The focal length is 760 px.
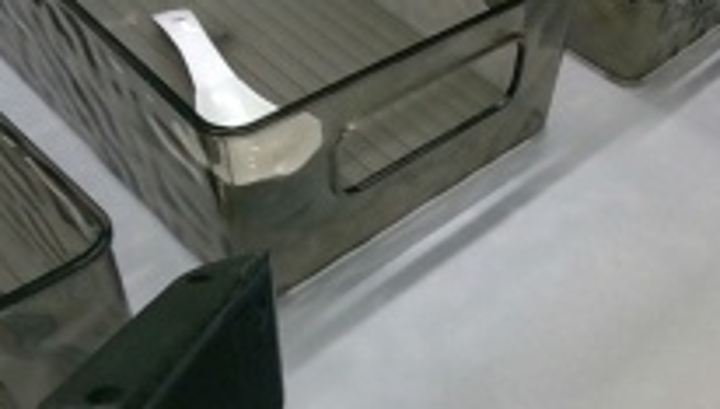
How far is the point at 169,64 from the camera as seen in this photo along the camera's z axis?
1.105 feet

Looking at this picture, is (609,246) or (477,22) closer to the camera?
(477,22)

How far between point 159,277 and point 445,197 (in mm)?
104

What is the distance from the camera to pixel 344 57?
34.2cm

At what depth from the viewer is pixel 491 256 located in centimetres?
26.7

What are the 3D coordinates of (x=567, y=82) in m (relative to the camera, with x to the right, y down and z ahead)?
(0.095, -0.056, 0.338)

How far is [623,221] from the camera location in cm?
27.9

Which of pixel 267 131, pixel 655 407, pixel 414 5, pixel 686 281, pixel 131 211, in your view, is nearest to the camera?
pixel 267 131

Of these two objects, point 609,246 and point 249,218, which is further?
point 609,246

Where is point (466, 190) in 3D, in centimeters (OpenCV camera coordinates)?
(4.2, -0.5, 29.0)

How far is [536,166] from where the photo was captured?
300 millimetres

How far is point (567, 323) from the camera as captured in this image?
0.247m

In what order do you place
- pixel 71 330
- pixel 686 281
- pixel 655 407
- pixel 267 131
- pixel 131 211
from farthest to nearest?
pixel 131 211
pixel 686 281
pixel 655 407
pixel 267 131
pixel 71 330

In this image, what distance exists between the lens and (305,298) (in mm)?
255

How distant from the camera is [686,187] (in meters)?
0.292

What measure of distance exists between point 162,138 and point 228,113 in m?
0.068

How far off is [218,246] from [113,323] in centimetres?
5.5

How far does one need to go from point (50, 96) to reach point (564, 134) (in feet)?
0.654

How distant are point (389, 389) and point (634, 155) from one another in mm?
149

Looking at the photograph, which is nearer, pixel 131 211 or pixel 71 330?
pixel 71 330

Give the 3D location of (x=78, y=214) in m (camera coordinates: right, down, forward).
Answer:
(-0.061, 0.003, 0.181)

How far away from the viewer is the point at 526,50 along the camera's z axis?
0.263 m

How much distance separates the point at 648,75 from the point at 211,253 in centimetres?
21.7
